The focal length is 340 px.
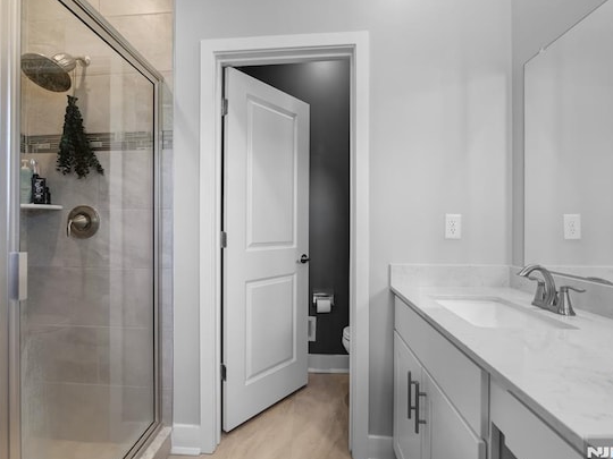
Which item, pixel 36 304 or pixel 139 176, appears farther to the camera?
pixel 139 176

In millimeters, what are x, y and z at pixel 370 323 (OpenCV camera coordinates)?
(313, 465, 1679)

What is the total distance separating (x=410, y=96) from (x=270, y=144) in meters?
0.85

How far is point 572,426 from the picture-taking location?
47 cm

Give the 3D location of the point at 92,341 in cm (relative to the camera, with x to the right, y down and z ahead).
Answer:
(-92, 48, 140)

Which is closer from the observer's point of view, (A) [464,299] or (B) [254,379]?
(A) [464,299]

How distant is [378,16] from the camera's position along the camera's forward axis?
1669 millimetres

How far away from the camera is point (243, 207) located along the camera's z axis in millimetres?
1911

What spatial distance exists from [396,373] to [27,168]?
5.38 feet

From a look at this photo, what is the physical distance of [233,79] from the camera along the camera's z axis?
72.3 inches

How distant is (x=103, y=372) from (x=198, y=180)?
980 millimetres

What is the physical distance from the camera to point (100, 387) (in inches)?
56.0

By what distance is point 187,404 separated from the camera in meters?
1.72

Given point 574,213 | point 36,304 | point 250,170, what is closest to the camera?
point 36,304

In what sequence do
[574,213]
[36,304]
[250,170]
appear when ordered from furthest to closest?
1. [250,170]
2. [574,213]
3. [36,304]

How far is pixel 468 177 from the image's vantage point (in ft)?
5.44

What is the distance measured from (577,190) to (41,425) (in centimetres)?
205

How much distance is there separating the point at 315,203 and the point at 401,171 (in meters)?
1.15

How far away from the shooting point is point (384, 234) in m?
1.68

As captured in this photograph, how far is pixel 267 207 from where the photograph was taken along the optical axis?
2.06 m

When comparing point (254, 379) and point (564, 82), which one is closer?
point (564, 82)

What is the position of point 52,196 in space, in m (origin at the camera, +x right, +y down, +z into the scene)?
(-0.98, -0.13, 1.25)

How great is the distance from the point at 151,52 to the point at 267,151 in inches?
31.3
